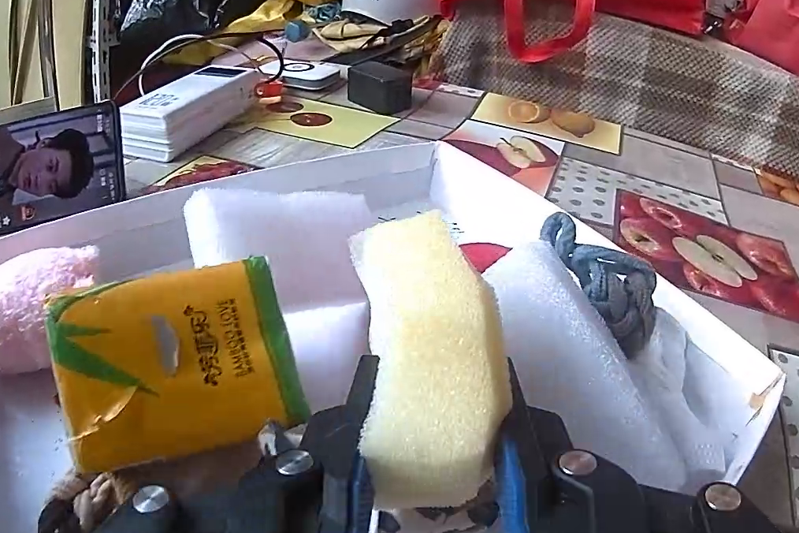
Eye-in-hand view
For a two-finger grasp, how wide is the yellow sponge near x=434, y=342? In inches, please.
Approximately 0.9 in
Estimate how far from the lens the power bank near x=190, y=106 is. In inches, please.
Approximately 14.0 in
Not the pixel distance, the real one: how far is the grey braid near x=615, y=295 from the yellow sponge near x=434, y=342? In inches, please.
Approximately 4.1 in
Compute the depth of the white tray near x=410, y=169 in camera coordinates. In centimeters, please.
Approximately 31.2 cm
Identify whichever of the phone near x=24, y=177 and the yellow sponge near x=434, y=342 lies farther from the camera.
The phone
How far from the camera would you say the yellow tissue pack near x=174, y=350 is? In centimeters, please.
Approximately 11.7 cm
